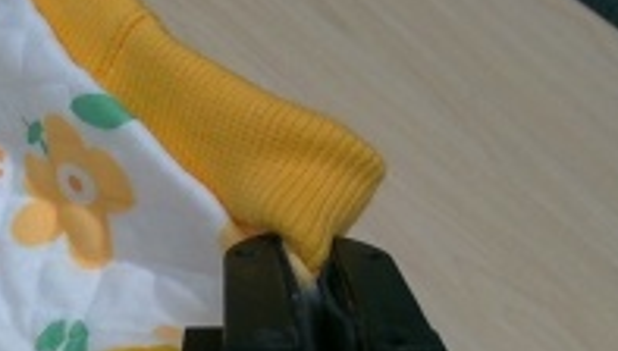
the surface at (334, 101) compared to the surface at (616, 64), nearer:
The surface at (334, 101).
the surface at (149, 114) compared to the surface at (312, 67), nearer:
The surface at (149, 114).
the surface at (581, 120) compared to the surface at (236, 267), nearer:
The surface at (236, 267).
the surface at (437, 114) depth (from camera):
310 mm.
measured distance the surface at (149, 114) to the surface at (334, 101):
206 mm.
